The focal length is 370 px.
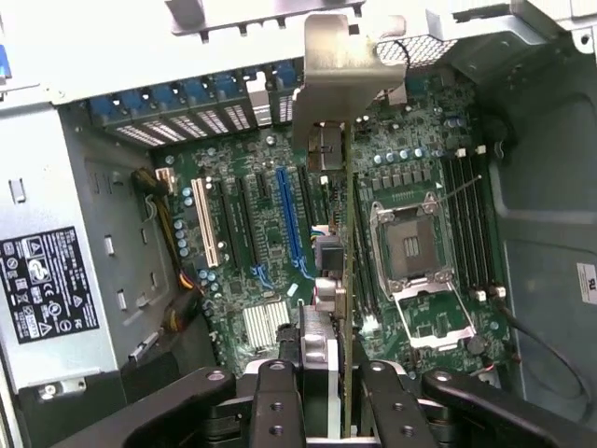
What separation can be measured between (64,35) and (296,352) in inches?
16.02

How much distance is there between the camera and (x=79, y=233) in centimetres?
21.9

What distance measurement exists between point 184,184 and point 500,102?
0.306 m

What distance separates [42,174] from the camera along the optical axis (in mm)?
216

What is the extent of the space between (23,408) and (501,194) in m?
0.422

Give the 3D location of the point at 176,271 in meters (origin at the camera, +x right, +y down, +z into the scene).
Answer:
(-0.117, 0.041, 0.356)

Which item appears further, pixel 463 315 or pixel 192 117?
pixel 463 315

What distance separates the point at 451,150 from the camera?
1.183 feet

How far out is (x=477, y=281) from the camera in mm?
373

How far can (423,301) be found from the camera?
0.376 metres

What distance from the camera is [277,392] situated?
90 millimetres

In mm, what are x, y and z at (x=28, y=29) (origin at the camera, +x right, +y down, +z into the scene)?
(-266, -196, 359)

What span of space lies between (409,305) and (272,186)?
18.4 centimetres

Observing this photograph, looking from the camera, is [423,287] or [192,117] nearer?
[192,117]

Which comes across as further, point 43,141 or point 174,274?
point 174,274

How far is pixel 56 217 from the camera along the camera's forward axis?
0.218 metres

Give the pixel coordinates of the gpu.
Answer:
[347, 234]

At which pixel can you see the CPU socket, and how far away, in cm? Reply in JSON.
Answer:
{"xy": [411, 253], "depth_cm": 37.0}

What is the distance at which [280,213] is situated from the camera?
36.5cm
